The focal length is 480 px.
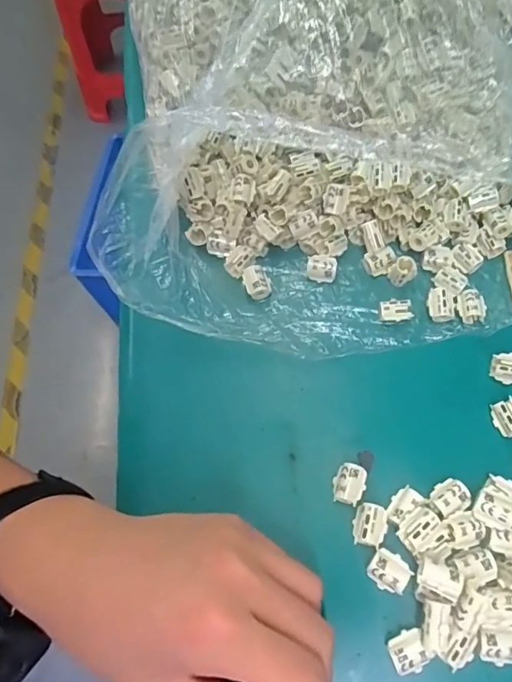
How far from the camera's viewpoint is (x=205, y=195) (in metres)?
0.357

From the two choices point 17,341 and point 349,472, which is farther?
point 17,341

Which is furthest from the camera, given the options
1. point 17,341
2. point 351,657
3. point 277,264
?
point 17,341

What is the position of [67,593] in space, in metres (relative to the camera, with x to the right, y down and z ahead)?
(-0.094, 0.128, 0.258)

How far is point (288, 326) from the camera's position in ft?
1.103

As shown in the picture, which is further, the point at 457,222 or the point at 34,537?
the point at 457,222

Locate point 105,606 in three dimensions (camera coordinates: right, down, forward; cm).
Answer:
(-7.3, 13.2, 25.1)

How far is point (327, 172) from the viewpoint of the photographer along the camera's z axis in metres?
0.347

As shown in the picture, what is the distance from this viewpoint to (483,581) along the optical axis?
0.247m

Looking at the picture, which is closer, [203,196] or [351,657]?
[351,657]

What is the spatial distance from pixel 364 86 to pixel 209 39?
0.391 ft

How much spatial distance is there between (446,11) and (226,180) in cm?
19.8

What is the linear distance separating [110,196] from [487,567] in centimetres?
30.7

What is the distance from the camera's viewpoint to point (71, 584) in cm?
26.0

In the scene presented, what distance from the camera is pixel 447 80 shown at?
0.324 m

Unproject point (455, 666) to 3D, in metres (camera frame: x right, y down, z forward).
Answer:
(0.103, 0.166, 0.236)

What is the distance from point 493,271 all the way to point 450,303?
0.171ft

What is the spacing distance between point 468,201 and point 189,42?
0.762 ft

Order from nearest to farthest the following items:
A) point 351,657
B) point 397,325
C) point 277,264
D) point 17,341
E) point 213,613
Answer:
point 213,613
point 351,657
point 397,325
point 277,264
point 17,341

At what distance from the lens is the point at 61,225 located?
1301mm

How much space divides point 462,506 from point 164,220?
0.255m

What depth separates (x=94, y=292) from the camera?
3.354 ft

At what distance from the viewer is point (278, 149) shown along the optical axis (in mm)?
360
